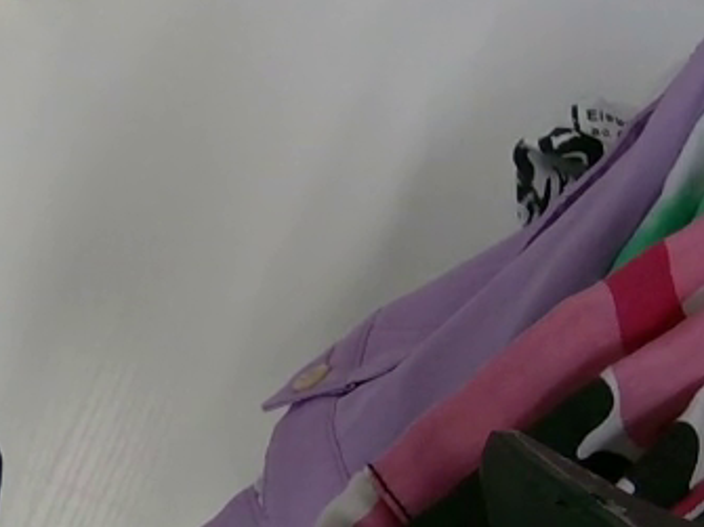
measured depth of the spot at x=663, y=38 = 0.44 metres
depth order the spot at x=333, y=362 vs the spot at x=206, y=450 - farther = The spot at x=206, y=450
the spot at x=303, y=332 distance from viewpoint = 0.40 metres
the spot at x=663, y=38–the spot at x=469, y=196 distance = 0.13 metres
